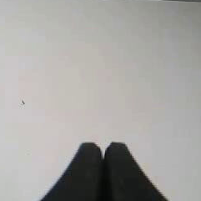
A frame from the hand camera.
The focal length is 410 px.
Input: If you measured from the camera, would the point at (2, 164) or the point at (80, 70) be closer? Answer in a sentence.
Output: The point at (2, 164) and the point at (80, 70) differ in depth, and the closer of them is the point at (2, 164).
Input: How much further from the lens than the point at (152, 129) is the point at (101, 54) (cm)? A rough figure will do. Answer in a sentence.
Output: The difference in camera distance, the point at (101, 54) minus the point at (152, 129), is 11 cm.
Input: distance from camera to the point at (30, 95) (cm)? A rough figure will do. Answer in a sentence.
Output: The point at (30, 95) has a depth from the camera of 42 cm.
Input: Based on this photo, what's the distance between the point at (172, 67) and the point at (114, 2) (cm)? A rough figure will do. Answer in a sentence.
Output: As the crow flies, the point at (172, 67) to the point at (114, 2) is 20 cm.
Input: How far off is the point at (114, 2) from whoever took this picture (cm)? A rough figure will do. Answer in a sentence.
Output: Along the camera's viewing axis, the point at (114, 2) is 64 cm out.
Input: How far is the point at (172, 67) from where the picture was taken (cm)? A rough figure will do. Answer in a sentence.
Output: The estimated depth of the point at (172, 67) from the camera is 49 cm.
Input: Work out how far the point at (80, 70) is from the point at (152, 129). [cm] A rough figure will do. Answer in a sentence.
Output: The direct distance between the point at (80, 70) and the point at (152, 129) works out to 12 cm.
